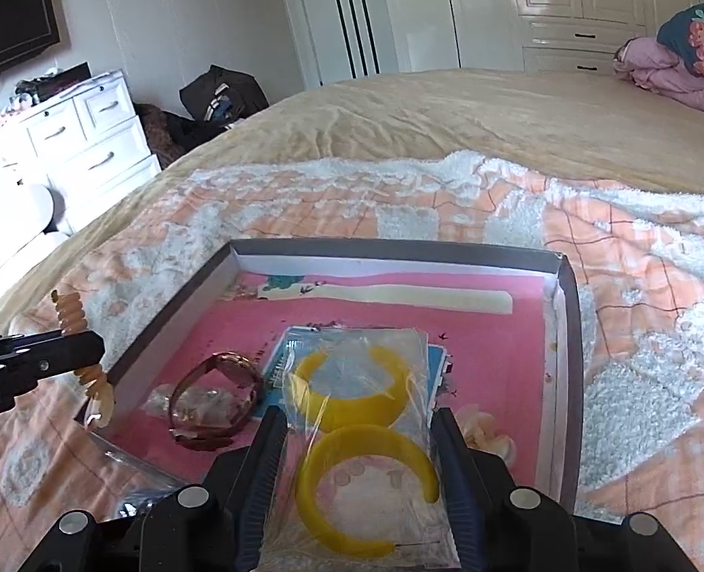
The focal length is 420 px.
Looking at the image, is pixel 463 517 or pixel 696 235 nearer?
pixel 463 517

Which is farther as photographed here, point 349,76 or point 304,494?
point 349,76

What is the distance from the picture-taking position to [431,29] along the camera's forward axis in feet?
7.21

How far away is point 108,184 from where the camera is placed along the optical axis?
4.569ft

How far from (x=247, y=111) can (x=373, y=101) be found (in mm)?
1291

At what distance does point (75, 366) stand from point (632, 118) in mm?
1039

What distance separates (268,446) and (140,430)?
225 millimetres

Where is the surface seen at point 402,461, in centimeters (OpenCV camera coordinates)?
(1.4, 4.8, 10.5)

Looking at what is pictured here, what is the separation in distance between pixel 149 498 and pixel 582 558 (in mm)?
210

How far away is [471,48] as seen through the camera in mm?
2179

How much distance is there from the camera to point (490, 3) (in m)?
1.95

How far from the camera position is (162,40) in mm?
1842

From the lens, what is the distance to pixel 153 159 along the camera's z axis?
1.58 meters

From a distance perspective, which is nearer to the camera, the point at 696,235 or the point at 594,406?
the point at 594,406

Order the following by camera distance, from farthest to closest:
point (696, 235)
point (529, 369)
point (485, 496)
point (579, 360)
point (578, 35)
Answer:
point (578, 35), point (696, 235), point (529, 369), point (579, 360), point (485, 496)

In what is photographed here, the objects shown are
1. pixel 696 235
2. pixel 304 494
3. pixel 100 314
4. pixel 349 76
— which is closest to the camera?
pixel 304 494

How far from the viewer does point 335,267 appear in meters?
0.37

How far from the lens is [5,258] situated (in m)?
0.98

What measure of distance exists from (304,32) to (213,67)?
1254 mm

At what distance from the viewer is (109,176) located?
139.1 cm

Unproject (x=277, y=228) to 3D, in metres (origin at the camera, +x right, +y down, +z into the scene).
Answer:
(-0.088, -0.069, 0.484)

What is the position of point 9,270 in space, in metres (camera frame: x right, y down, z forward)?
(-1.097, -0.075, 0.990)

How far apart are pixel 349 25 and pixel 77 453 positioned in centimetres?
344.3
